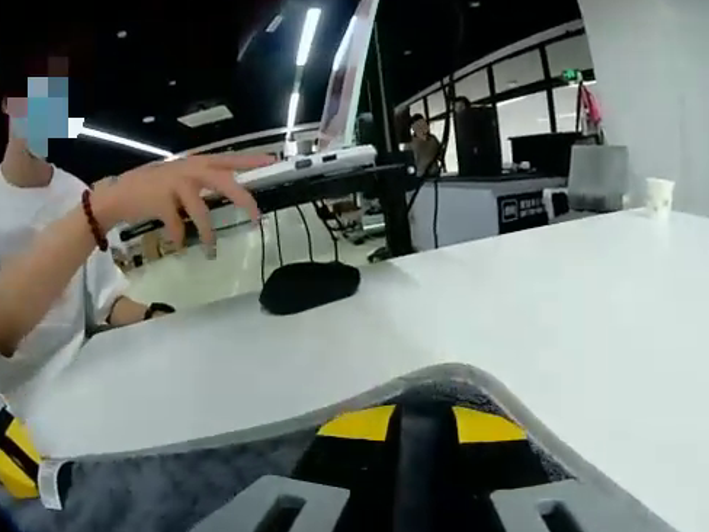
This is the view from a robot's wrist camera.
Q: Find the depth of the spot at <262, 86>. Answer in mm.
A: The distance from the camera to the spot at <262, 86> comes out to 4063 millimeters.
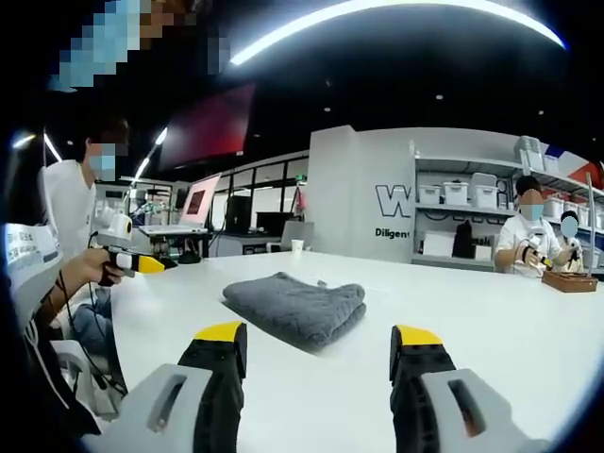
Q: Find the depth of the spot at <448, 125>. Answer in mm.
A: The distance from the camera to the spot at <448, 125> comes out to 2134 millimeters.
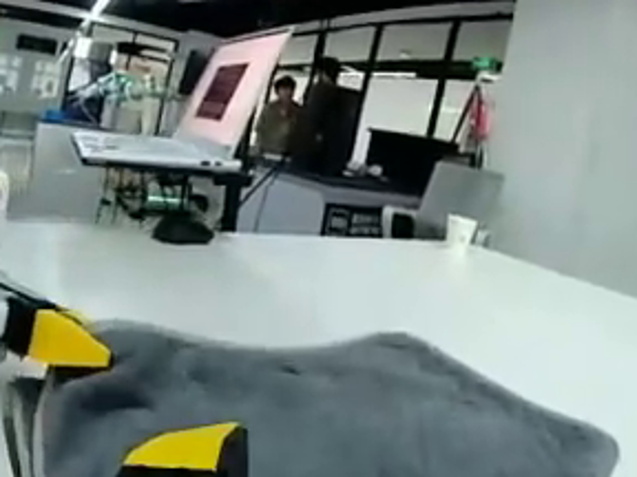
Q: Find the depth of the spot at <560, 398>. Answer in mm.
A: The distance from the camera to the spot at <560, 398> comes out to 379 millimeters.
